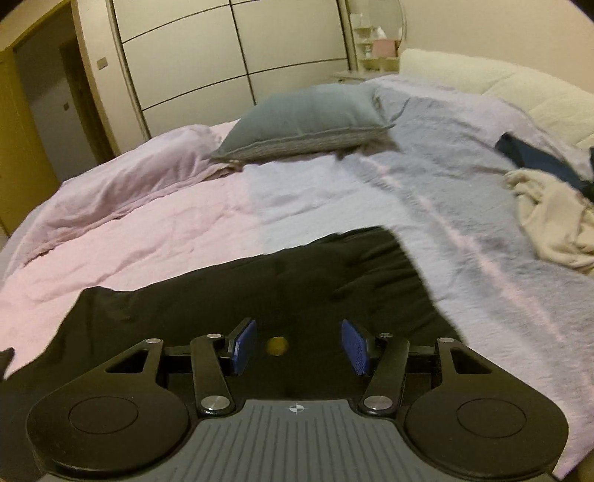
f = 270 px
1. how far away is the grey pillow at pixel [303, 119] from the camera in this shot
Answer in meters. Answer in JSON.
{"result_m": 0.574}
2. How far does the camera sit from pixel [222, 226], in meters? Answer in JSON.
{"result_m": 0.484}
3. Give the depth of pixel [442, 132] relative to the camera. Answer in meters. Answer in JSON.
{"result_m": 0.540}
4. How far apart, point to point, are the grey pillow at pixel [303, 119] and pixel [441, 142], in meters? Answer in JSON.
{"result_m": 0.321}
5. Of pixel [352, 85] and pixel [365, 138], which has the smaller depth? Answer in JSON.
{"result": "pixel [365, 138]"}
